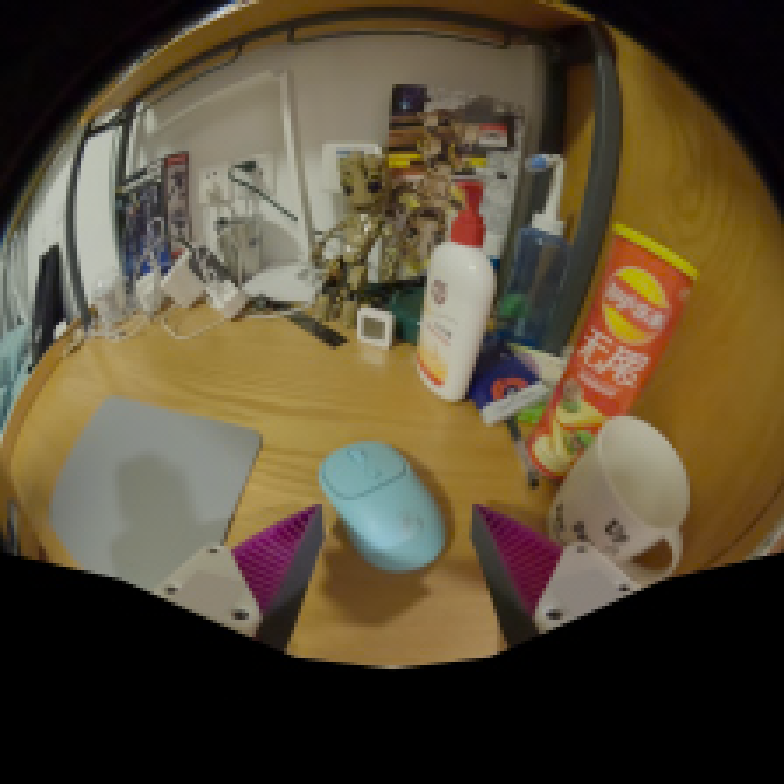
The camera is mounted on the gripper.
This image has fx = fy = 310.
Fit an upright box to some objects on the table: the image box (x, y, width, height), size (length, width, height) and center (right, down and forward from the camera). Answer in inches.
light blue computer mouse: [318, 441, 126, 133], [4.0, 2.3, 1.2], [-0.3, 3.1, 7.9] in

